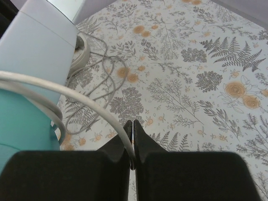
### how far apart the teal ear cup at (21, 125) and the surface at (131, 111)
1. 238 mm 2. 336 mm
2

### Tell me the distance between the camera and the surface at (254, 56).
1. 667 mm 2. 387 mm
2

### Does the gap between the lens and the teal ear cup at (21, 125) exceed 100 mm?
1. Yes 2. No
2

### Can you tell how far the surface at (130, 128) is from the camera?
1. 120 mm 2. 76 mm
1

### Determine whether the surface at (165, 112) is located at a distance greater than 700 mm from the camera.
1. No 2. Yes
1

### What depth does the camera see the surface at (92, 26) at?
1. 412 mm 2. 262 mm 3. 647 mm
3

